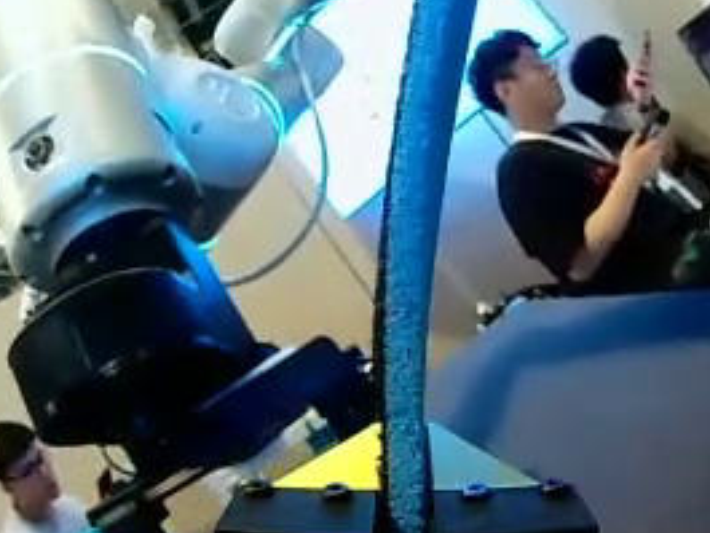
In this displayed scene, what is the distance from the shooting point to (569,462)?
40.0cm

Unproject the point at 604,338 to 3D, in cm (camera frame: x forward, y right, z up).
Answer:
(56.9, 26.7, -8.3)

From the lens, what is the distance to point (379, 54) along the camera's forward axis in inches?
73.43

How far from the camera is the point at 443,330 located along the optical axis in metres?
2.236

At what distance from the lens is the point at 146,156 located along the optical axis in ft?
0.718

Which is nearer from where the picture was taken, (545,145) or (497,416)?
(497,416)

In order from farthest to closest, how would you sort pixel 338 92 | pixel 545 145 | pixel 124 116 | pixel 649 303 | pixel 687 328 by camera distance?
pixel 338 92, pixel 545 145, pixel 649 303, pixel 687 328, pixel 124 116

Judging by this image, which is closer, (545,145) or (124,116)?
(124,116)

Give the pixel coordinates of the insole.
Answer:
(430,172)

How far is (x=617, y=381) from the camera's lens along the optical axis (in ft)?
1.512

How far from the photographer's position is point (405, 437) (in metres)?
0.086

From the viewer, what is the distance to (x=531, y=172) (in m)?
1.277

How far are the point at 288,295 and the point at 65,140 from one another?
216.3 centimetres

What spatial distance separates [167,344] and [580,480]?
1.062 feet

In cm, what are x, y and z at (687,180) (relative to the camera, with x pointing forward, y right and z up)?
(151.5, 101.9, 24.8)

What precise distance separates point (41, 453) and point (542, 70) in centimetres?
182.6

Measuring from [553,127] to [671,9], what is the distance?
1595 millimetres

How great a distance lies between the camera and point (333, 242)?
7.703 ft
